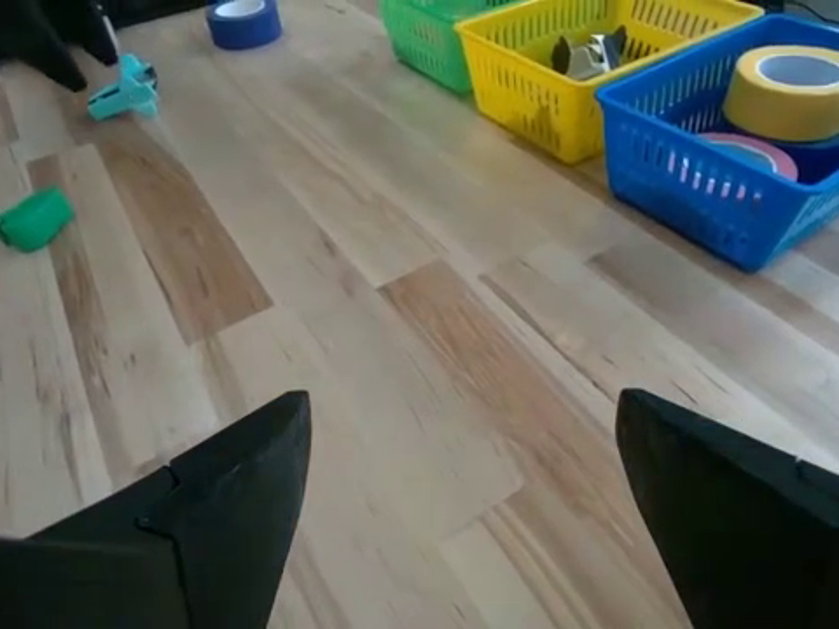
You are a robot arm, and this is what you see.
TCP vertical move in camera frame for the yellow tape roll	Up.
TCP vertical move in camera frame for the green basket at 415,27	Up.
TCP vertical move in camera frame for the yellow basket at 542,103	Up.
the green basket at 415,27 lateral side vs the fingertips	Left.
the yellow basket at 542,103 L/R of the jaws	Right.
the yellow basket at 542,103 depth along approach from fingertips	24.3 cm.
